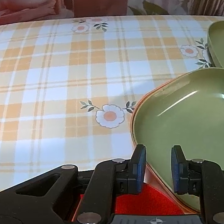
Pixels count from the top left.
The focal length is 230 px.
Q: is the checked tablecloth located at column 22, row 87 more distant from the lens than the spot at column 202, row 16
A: No
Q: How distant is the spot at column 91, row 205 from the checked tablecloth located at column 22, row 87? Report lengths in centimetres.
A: 22.5
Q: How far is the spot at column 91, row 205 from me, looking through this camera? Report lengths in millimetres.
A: 70
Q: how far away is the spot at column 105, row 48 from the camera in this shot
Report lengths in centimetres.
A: 29.8
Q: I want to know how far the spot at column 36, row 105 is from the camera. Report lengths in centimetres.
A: 24.9
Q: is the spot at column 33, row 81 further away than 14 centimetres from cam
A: Yes
